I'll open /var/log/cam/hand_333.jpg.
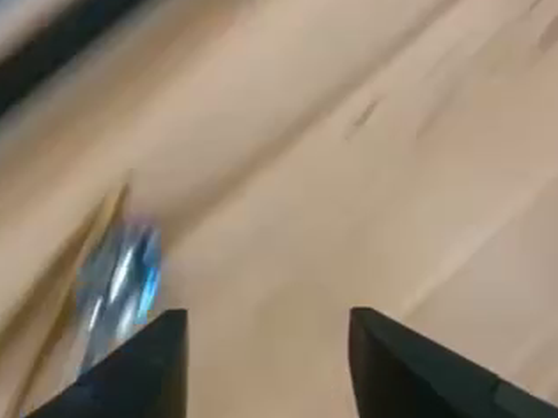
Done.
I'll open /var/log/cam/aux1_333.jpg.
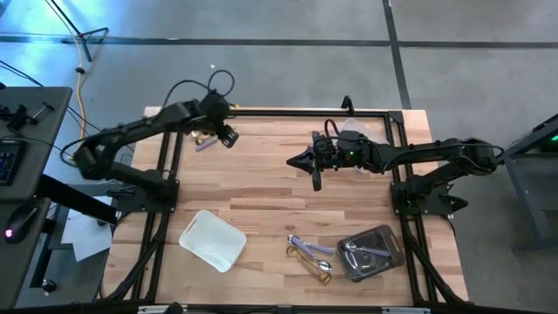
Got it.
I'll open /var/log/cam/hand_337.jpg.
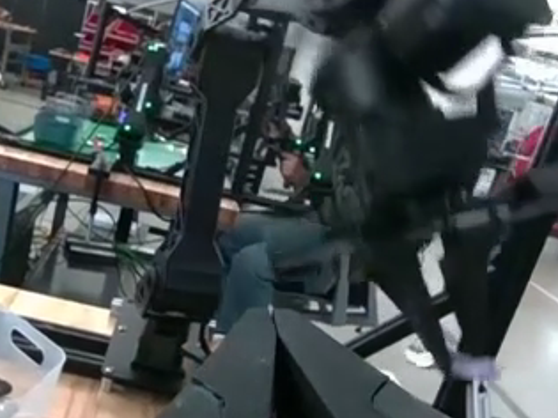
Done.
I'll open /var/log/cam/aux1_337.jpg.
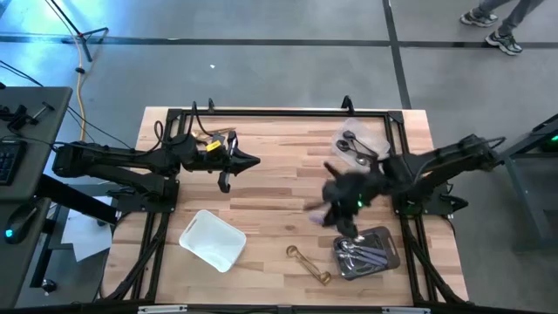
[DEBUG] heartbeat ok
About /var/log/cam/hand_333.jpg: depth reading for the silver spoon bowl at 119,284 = 233 mm
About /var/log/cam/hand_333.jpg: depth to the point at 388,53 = 265 mm
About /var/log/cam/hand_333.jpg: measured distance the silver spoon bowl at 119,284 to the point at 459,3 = 197 mm
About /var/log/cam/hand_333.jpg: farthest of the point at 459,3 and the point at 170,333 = The point at 459,3
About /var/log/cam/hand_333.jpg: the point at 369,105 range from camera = 259 mm
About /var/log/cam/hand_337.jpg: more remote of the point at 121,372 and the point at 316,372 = The point at 121,372
